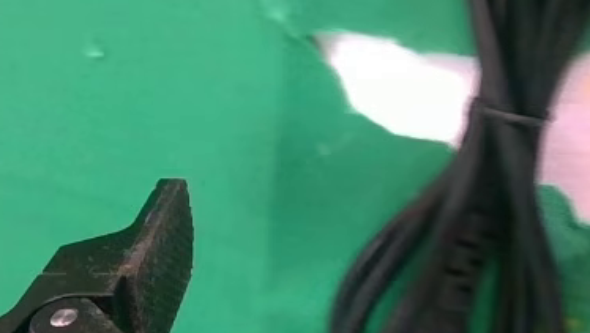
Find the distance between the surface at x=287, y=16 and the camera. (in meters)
Maybe 0.190 meters.
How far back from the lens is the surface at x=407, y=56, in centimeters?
I'd say 17.6 centimeters.
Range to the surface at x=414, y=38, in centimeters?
Depth: 17.5 centimeters.
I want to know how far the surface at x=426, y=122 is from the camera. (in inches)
Roughly 6.9 inches.
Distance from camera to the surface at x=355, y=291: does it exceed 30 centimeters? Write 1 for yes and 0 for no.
0
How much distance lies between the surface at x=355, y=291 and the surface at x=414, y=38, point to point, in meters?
Approximately 0.067 meters.
